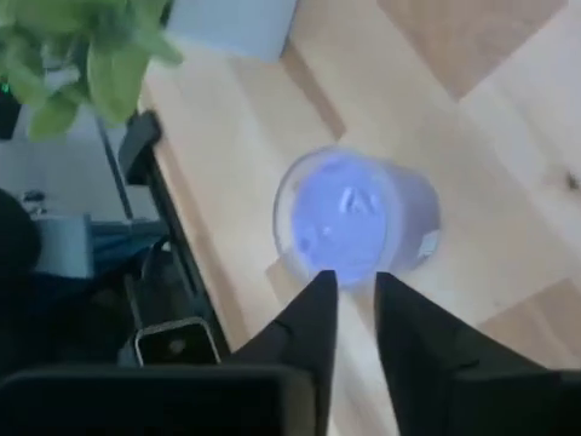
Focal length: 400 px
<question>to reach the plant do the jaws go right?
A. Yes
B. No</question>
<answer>B</answer>
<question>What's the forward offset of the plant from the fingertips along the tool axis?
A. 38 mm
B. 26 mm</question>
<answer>B</answer>
